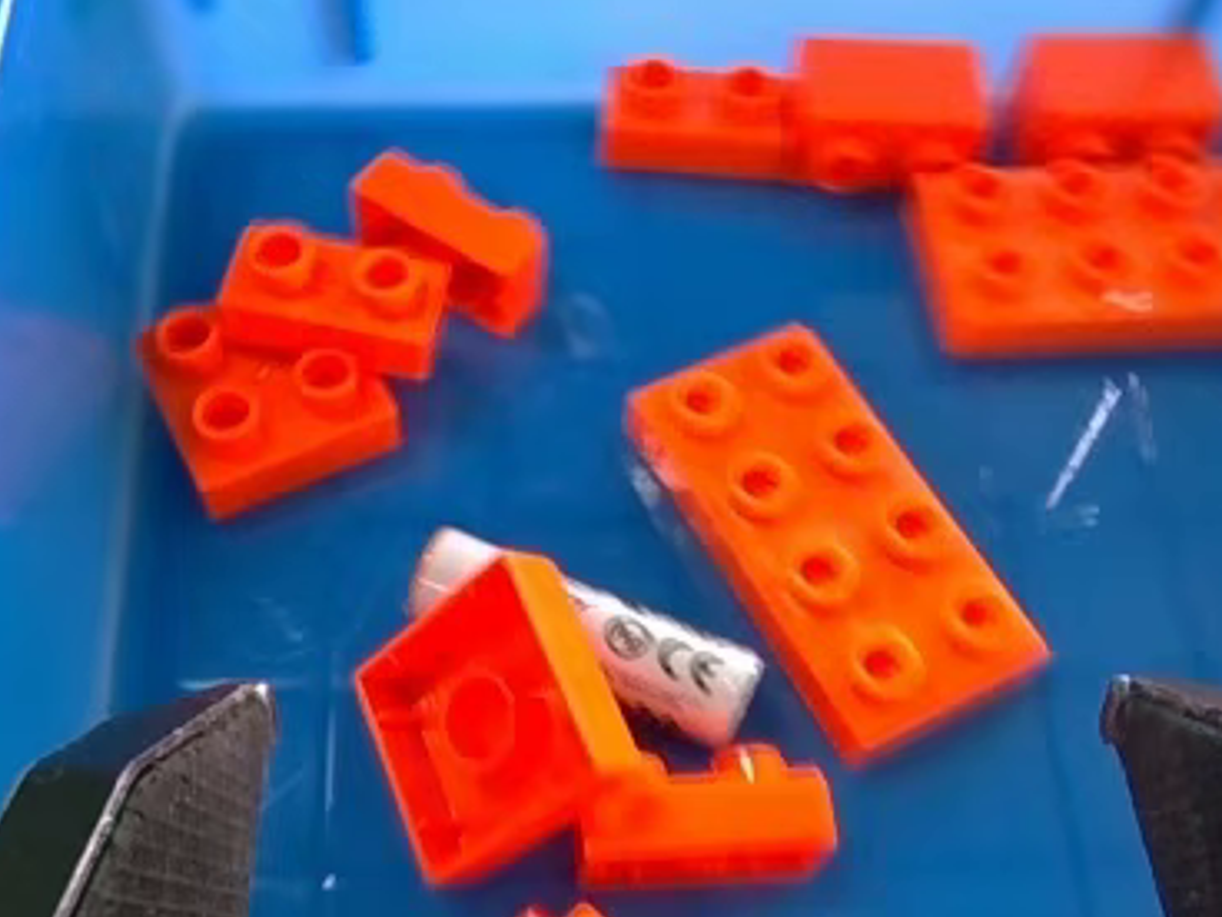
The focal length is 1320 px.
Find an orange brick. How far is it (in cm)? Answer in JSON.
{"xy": [894, 632], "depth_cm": 17.4}
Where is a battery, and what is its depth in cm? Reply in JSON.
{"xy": [682, 676], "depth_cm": 17.0}
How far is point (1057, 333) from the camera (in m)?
0.20
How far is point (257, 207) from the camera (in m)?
0.21
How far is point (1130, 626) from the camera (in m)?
0.19
